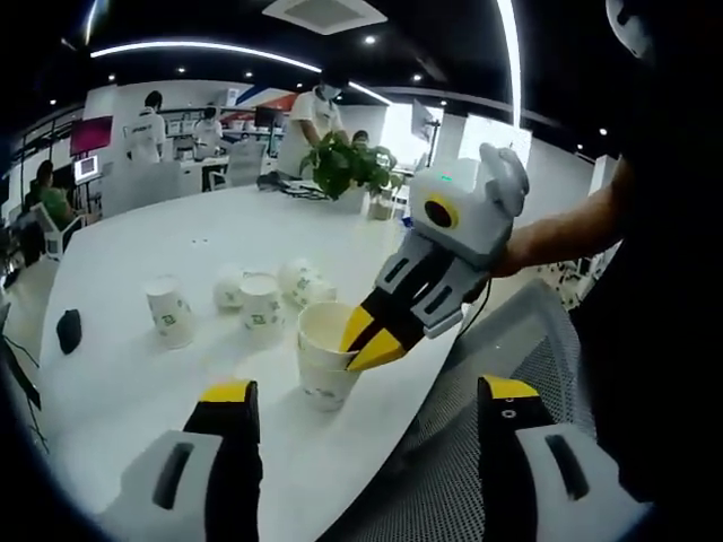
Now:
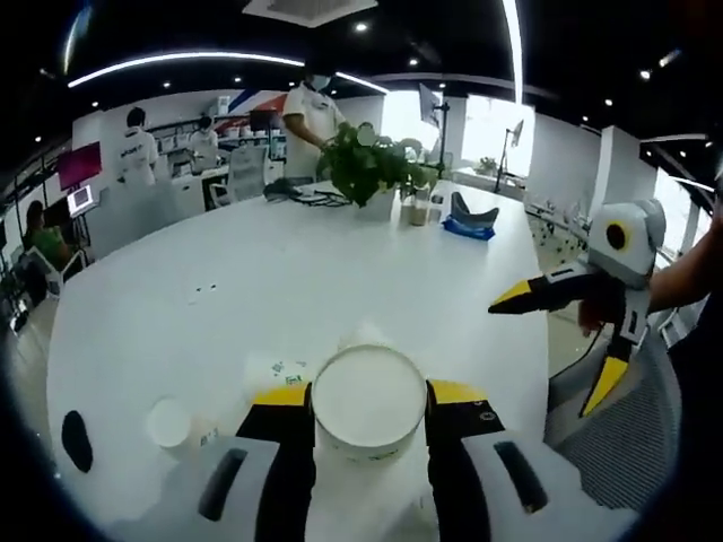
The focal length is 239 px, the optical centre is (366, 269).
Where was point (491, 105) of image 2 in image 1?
[490, 126]
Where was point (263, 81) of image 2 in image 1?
[272, 79]
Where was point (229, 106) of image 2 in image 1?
[237, 99]
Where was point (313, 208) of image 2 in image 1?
[296, 199]
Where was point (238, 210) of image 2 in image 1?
[232, 193]
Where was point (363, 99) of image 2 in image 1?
[366, 108]
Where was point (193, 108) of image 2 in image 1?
[203, 97]
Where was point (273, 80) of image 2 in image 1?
[282, 80]
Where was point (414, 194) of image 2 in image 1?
[380, 194]
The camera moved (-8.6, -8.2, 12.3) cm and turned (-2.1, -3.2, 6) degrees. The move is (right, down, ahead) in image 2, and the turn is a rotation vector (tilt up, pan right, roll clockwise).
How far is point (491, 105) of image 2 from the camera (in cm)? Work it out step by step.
Match in image 1: (490, 126)
Lens distortion: too large to triangulate
Depth by eye ≈ 385.7 cm
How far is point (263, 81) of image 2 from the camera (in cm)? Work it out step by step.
Match in image 1: (272, 79)
Lens distortion: too large to triangulate
Depth by eye ≈ 392.9 cm
